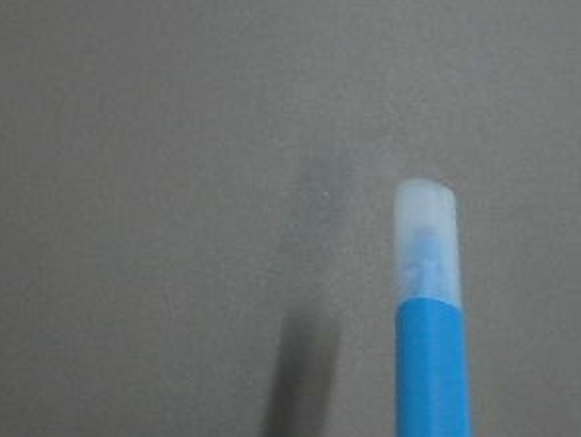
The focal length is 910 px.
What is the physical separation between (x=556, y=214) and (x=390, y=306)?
0.067 m

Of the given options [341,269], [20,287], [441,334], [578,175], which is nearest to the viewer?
[441,334]

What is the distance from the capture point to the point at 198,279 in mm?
242

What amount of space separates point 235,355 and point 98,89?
83mm

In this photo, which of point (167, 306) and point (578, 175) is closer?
point (167, 306)

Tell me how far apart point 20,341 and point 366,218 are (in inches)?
3.89

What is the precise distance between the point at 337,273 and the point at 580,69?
122 mm

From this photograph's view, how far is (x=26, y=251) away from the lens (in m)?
0.234

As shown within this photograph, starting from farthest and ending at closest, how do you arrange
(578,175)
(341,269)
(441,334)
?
1. (578,175)
2. (341,269)
3. (441,334)

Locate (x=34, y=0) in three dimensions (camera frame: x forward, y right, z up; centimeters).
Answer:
(26.3, -7.1, 6.0)

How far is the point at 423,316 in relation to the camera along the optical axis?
0.598ft

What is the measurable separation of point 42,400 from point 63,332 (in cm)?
1.7

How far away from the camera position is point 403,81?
0.285 m

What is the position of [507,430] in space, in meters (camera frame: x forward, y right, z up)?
(0.245, 0.060, -0.058)

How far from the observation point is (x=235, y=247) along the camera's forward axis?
248mm

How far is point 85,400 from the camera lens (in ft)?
0.730

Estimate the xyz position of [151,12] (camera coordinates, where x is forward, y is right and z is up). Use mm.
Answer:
(272, -40, 60)

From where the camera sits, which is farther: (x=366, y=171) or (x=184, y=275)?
(x=366, y=171)

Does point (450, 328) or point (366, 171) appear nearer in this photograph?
point (450, 328)

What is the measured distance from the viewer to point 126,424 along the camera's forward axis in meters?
0.223

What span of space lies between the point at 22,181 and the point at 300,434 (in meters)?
0.096

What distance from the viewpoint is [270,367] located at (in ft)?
0.778

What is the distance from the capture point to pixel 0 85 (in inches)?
9.86
